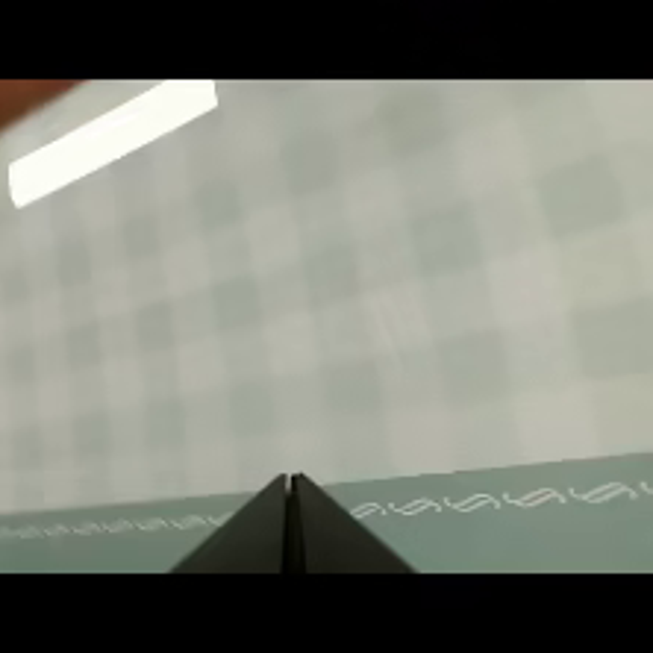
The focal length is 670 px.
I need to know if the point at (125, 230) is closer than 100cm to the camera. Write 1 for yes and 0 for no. 1
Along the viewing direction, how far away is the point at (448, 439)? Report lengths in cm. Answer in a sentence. The point at (448, 439) appears at a camera distance of 41.1cm.
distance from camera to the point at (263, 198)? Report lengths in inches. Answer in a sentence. Relative to the camera, the point at (263, 198) sits at a depth of 19.2in.
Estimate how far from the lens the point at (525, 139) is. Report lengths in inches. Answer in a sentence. Relative to the camera, the point at (525, 139) sits at a depth of 15.9in.
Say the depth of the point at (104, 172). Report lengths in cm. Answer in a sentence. The range from the camera to the point at (104, 172) is 56.7cm.
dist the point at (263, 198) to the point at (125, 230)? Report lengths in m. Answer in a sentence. A string stretched from the point at (263, 198) to the point at (125, 230) would measure 0.136m.
